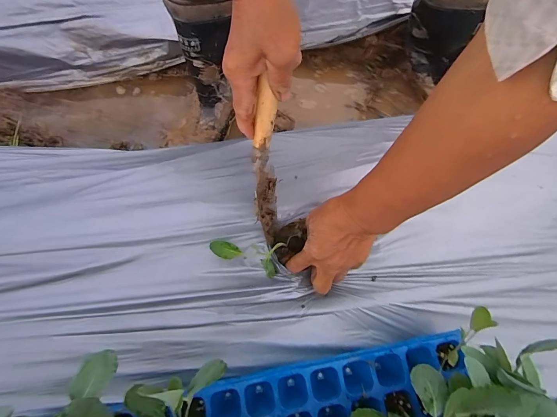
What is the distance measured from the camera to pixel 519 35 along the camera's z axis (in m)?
0.17

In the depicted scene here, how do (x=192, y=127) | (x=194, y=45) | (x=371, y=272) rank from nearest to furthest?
1. (x=371, y=272)
2. (x=194, y=45)
3. (x=192, y=127)

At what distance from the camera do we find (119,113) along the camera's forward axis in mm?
673

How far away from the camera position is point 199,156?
47.8cm

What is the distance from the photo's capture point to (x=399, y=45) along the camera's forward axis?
72.0cm

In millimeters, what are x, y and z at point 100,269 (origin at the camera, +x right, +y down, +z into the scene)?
(-225, 77, 392)

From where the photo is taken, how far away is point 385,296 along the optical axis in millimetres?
406

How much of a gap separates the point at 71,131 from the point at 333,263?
2.052ft

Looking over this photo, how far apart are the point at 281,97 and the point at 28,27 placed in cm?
64.0

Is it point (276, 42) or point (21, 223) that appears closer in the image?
point (276, 42)

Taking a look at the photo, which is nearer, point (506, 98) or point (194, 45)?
point (506, 98)

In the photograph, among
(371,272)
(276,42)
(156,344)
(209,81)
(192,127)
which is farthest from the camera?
(192,127)

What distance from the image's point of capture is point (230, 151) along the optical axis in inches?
18.98

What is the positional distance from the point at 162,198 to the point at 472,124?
36.5 centimetres

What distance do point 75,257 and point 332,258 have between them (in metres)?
0.32

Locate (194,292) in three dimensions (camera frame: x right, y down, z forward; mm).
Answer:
(-108, 107, 399)

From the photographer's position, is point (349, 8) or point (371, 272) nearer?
point (371, 272)

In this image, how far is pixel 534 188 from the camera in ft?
1.56

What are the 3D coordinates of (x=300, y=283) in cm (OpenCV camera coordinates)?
(2.8, 9.8, 41.1)

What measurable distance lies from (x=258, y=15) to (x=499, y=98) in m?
0.18

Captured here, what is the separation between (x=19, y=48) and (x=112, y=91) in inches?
6.92

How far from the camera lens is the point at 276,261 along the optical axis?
0.41m

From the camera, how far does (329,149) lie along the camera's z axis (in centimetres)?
49.1
